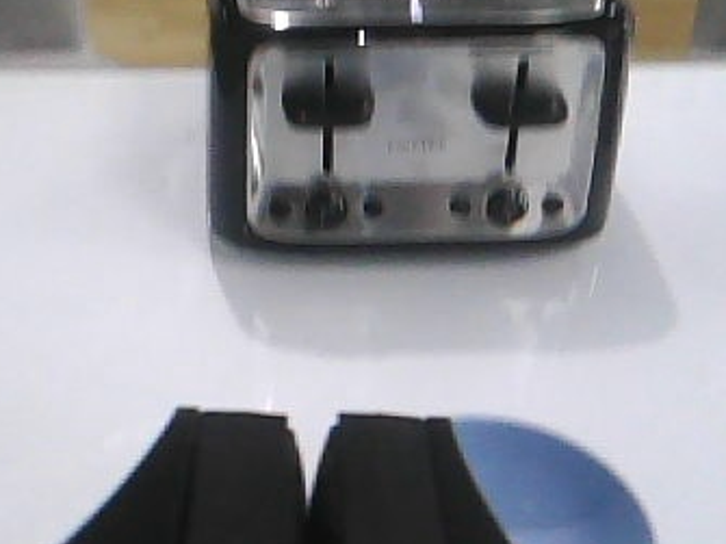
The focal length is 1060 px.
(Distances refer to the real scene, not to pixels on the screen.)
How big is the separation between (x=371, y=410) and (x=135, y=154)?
0.34 meters

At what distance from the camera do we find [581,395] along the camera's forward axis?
0.61 metres

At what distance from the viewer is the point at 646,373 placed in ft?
2.06

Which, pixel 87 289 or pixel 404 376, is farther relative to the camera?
pixel 87 289

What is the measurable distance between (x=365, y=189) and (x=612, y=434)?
0.21 meters

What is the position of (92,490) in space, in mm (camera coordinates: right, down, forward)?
(-138, 112, 541)

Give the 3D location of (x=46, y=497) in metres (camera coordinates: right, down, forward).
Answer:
(-0.161, 0.114, 0.537)

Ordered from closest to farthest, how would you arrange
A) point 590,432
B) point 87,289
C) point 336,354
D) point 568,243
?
point 590,432 < point 336,354 < point 87,289 < point 568,243

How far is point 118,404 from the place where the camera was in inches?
23.26

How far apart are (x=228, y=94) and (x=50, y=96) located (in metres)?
0.33

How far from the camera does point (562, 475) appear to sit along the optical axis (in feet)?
1.67

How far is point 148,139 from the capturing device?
83.3 centimetres

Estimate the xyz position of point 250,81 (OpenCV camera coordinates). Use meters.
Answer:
(-0.066, -0.111, 0.616)

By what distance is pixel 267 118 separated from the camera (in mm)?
631

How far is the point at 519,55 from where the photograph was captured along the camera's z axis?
62.5cm

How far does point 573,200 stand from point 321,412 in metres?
0.22

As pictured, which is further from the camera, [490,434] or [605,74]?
[605,74]

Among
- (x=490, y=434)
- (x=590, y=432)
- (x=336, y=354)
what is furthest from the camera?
(x=336, y=354)

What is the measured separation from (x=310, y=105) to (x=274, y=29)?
5.0cm

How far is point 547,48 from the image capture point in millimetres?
624

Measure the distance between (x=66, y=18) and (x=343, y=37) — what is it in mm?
1132

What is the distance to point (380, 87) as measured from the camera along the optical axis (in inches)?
24.76

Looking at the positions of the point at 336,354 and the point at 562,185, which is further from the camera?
the point at 562,185
